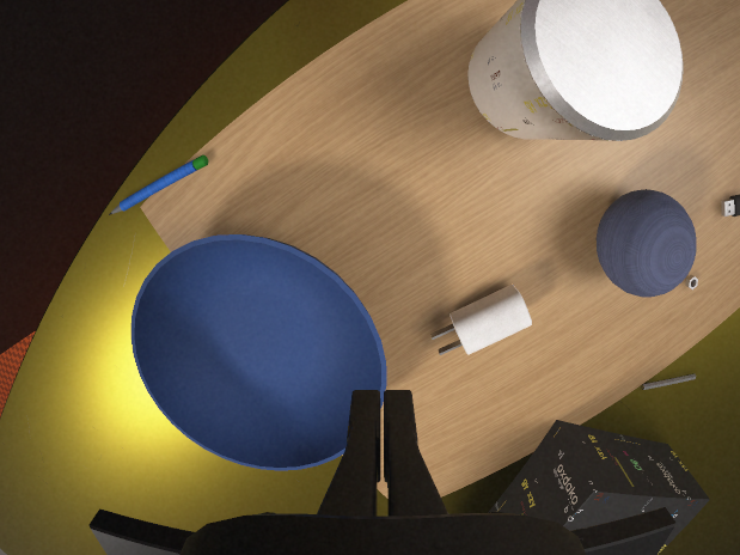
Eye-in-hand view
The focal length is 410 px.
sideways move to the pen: Left by 144 mm
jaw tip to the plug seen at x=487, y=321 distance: 136 mm
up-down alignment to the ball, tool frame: Up by 37 mm
